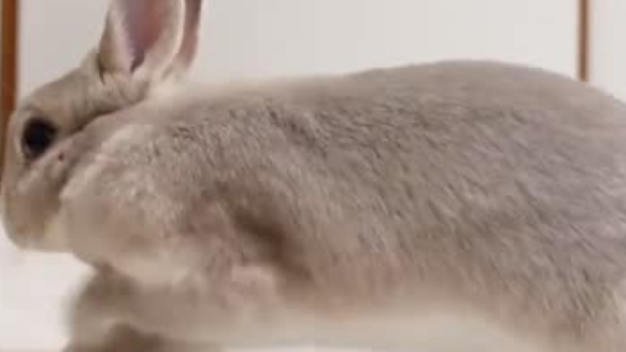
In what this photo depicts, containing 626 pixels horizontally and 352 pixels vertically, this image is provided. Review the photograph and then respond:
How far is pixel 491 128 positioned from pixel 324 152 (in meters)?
0.10

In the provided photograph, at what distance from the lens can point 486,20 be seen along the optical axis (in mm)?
2603

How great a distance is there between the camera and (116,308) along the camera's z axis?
3.25 feet

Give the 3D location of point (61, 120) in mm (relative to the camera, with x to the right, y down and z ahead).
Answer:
(-173, -39, 1051)

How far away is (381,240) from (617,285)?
138 mm

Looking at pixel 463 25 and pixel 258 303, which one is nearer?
pixel 258 303

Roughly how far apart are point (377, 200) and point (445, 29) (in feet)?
5.69

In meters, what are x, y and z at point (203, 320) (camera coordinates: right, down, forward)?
(-0.07, 0.09, 0.94)

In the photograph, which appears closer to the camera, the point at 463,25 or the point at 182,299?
the point at 182,299

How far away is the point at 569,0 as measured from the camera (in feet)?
8.59

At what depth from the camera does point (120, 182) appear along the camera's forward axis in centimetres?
96

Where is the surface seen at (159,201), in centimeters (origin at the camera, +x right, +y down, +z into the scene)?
(-9, 2, 94)

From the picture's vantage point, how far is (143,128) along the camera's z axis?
3.23 ft

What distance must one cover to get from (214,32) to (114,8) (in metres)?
1.54

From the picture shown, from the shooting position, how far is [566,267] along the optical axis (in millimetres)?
838

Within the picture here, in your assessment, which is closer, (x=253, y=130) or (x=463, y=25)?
(x=253, y=130)

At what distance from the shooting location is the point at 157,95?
1032 mm

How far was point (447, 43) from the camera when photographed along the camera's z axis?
8.50ft

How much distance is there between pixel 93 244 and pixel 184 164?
3.4 inches

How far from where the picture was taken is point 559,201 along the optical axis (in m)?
0.86

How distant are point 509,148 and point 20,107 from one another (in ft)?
1.25
